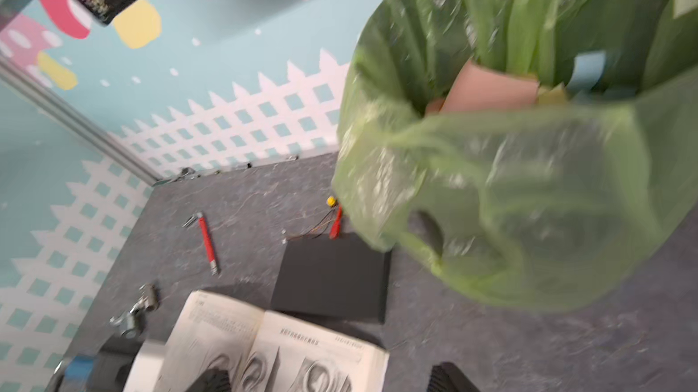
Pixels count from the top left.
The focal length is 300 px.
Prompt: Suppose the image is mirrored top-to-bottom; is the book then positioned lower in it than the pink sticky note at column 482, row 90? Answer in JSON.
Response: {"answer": "no"}

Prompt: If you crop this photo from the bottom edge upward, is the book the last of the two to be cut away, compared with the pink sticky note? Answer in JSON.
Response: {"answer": "no"}

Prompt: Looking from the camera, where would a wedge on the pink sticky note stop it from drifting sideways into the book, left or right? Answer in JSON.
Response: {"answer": "left"}

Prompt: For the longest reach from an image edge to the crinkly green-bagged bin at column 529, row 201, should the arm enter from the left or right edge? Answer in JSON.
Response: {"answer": "left"}

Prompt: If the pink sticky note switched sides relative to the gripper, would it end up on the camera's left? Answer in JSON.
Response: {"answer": "yes"}

